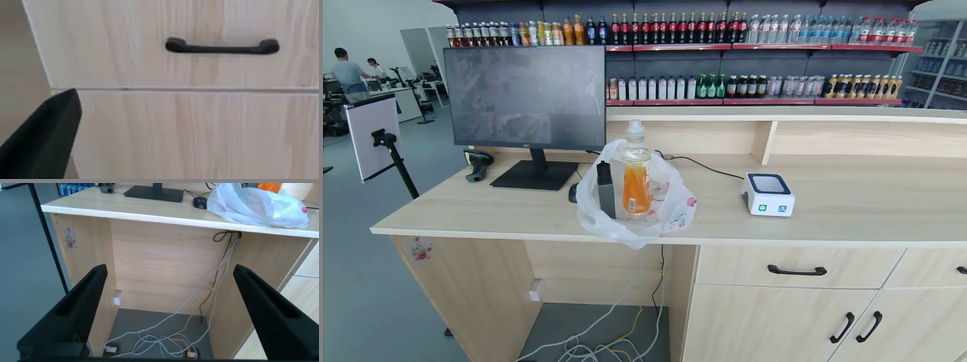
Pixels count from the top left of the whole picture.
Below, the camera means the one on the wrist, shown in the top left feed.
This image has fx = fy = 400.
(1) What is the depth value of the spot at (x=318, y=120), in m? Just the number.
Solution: 0.52
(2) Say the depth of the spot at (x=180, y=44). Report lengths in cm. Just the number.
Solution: 47
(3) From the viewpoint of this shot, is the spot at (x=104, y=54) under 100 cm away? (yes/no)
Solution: yes
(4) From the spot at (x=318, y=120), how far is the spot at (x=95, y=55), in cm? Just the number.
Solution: 30
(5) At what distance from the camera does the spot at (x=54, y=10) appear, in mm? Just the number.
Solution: 478
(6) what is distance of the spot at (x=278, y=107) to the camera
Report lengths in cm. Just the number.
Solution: 52
